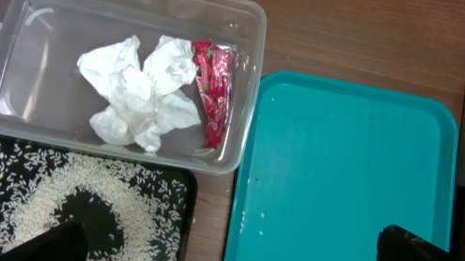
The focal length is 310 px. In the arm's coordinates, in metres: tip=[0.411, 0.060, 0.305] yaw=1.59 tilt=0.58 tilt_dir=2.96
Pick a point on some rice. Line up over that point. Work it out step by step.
Rice: pixel (36, 205)
Going straight down, the gripper lands at: (201, 182)
Gap right in the picture ≈ -0.202 m
Gap up in the picture ≈ -0.029 m
Picture right, in the arm's axes = (cos(yaw), sin(yaw)) = (cos(1.59), sin(1.59)) = (-0.019, 1.000)
Picture up, in the arm's axes = (-sin(yaw), cos(yaw)) = (-1.000, -0.019)
Move = gap right × picture right + gap up × picture up = -0.202 × (-0.019, 1.000) + (-0.029) × (-1.000, -0.019) = (0.033, -0.201) m
Target = tip + move = (0.411, 0.060) + (0.033, -0.201) = (0.444, -0.141) m
Distance to move = √(0.033² + (-0.201)²) = 0.204 m
Lined up to begin with (within 0.02 m)? 0.204 ≥ 0.02, so no
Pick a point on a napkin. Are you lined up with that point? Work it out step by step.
Napkin: pixel (144, 91)
Going straight down, the gripper lands at: (201, 182)
Gap right in the picture ≈ -0.071 m
Gap up in the picture ≈ 0.107 m
Picture right, in the arm's axes = (cos(yaw), sin(yaw)) = (cos(1.59), sin(1.59)) = (-0.019, 1.000)
Picture up, in the arm's axes = (-sin(yaw), cos(yaw)) = (-1.000, -0.019)
Move = gap right × picture right + gap up × picture up = -0.071 × (-0.019, 1.000) + 0.107 × (-1.000, -0.019) = (-0.106, -0.073) m
Target = tip + move = (0.411, 0.060) + (-0.106, -0.073) = (0.305, -0.013) m
Distance to move = √((-0.106)² + (-0.073)²) = 0.129 m
Lined up (within 0.02 m)? 0.129 ≥ 0.02, so no
